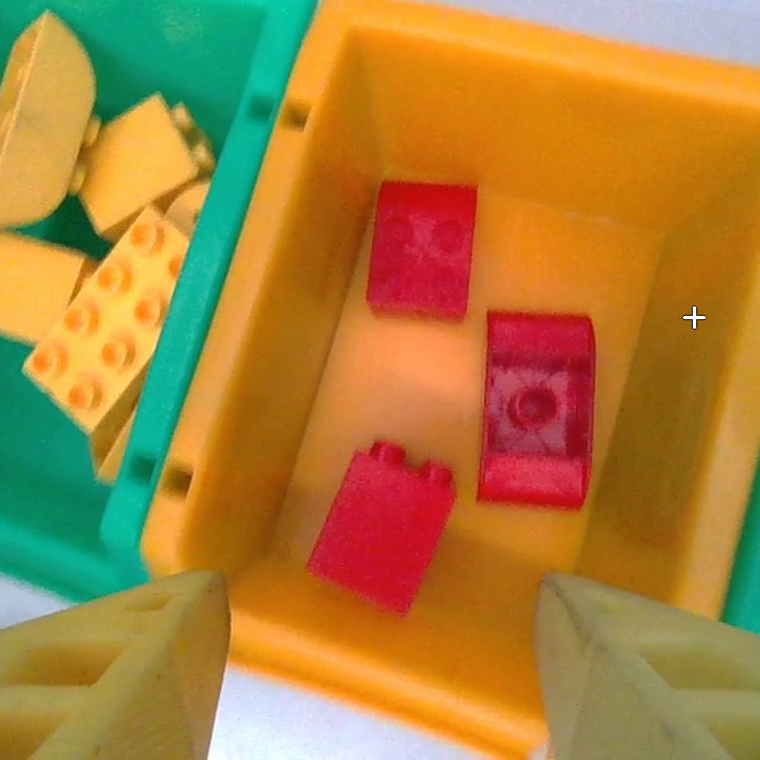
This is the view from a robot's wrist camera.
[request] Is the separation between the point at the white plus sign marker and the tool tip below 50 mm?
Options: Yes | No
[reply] No
